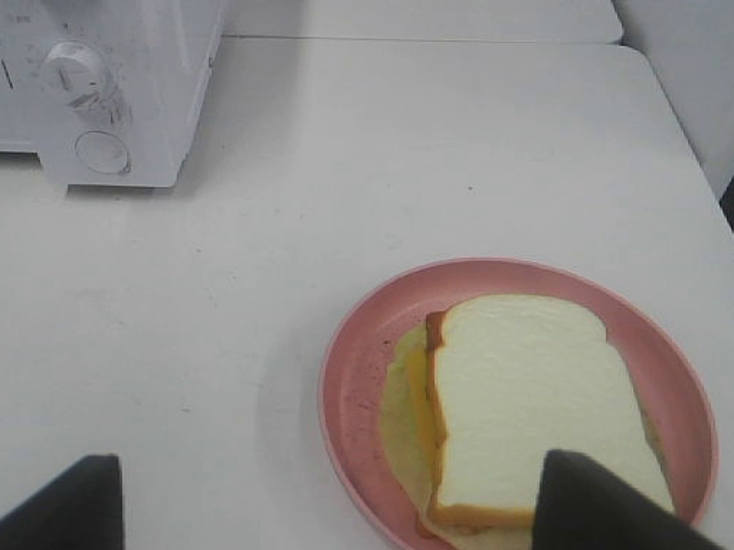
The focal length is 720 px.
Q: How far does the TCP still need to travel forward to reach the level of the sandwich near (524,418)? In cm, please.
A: about 21.1 centimeters
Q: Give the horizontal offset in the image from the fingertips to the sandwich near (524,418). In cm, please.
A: right by 10.1 centimeters
